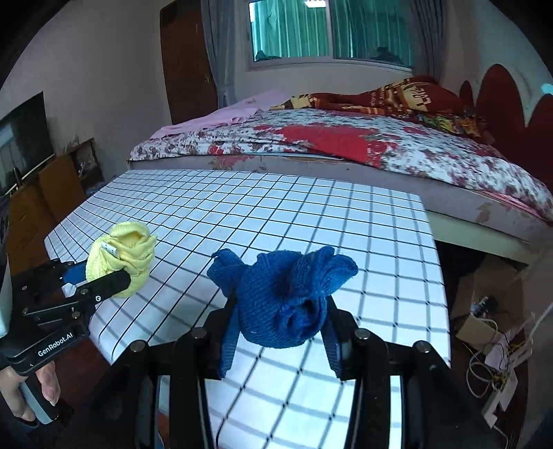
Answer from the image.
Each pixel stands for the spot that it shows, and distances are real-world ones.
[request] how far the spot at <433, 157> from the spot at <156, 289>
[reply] It comes to 68.3 cm.
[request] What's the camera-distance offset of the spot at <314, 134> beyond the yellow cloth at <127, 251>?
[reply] About 41.7 cm further away.
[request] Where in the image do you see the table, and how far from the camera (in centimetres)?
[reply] <311, 214>, 38.7 cm
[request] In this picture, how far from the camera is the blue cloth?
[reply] The camera is 9.6 cm from the blue cloth.
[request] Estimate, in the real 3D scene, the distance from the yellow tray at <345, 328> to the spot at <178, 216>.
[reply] I'd need a view that shows the yellow tray, and this one doesn't.
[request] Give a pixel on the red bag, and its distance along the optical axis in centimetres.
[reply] I don't see a red bag.
